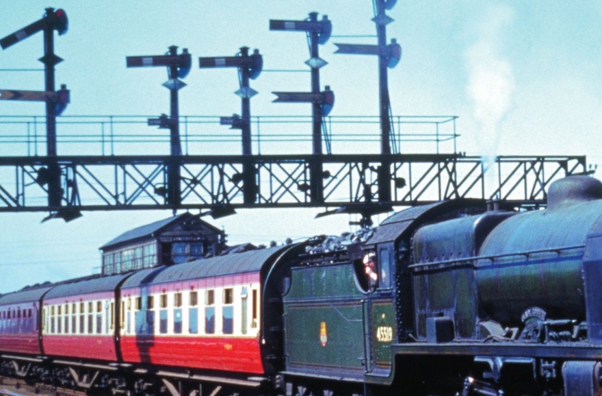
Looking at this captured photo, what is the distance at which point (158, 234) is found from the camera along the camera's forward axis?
162 feet

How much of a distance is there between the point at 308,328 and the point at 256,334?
1.69 metres

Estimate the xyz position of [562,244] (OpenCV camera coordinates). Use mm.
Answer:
(2657, 466, 10654)

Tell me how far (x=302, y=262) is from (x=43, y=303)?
64.7ft

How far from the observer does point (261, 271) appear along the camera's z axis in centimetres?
1819

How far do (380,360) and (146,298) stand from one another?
12.0m

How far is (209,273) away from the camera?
838 inches

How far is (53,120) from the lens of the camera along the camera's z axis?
22.0 metres

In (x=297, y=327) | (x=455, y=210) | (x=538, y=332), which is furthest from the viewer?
(x=297, y=327)

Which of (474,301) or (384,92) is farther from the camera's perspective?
(384,92)

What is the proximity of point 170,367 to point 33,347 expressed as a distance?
14.3 metres

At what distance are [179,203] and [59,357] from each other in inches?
548

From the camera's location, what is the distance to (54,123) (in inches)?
865

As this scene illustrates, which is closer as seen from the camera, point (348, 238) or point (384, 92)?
point (348, 238)

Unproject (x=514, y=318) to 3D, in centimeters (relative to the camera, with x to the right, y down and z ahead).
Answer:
(238, 134, 1166)

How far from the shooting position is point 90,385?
30361mm

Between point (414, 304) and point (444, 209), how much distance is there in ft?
4.37

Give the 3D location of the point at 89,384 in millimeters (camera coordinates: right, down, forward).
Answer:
(-6082, 5356, 30870)

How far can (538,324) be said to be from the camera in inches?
427

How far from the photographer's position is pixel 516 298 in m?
11.3

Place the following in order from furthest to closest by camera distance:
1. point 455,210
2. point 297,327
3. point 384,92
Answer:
point 384,92 > point 297,327 > point 455,210

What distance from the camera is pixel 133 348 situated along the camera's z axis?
25.7 metres

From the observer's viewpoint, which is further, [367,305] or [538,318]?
[367,305]
